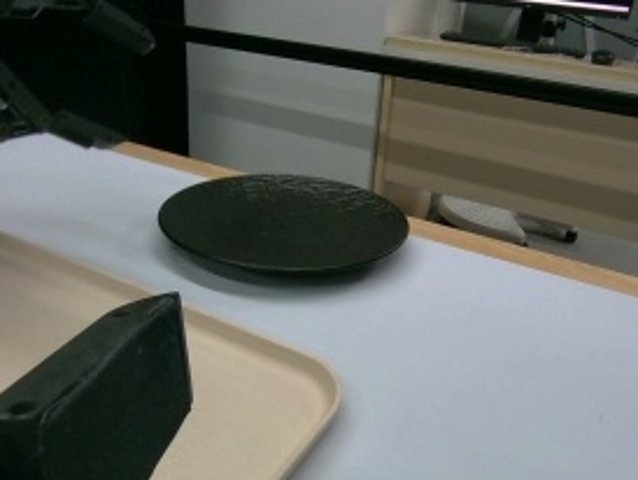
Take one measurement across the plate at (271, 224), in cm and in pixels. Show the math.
Actual size: about 19.8 cm
Opposite edges: (161, 224), (406, 224)
Apparent size = 406 - 161 = 245 px
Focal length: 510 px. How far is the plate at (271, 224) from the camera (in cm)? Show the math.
Distance from the camera = focal length * actual size / apparent size = 510 * 19.8 / 245 = 41.2 cm
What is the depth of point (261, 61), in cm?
158.2
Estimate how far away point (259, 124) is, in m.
1.677
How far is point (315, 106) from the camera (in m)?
1.574
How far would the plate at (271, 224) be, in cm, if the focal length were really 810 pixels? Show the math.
Distance from the camera = focal length * actual size / apparent size = 810 * 19.8 / 245 = 65.5 cm
